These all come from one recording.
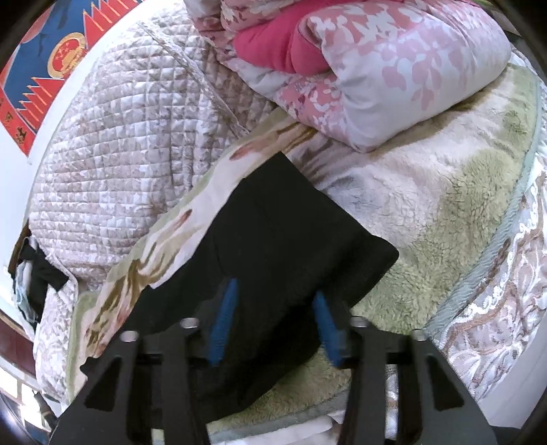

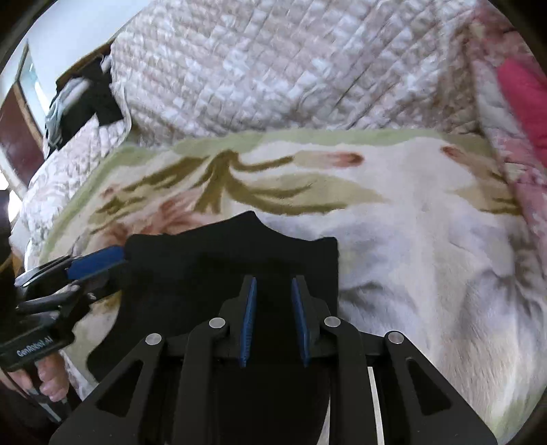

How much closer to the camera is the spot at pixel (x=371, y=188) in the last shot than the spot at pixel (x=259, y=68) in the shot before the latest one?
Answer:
0.115 m
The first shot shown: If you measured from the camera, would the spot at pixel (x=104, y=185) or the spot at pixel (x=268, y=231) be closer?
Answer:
the spot at pixel (x=268, y=231)
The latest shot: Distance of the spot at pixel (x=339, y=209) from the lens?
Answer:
~0.207 m
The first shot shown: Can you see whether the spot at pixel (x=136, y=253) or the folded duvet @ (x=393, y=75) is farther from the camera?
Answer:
the spot at pixel (x=136, y=253)
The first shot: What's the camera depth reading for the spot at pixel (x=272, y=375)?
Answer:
~0.119 m
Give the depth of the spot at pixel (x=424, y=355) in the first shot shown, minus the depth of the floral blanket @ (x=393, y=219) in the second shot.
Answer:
-0.135 m
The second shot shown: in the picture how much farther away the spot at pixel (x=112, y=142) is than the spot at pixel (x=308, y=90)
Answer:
~0.113 m
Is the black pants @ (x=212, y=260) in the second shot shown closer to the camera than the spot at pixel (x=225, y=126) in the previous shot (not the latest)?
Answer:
yes
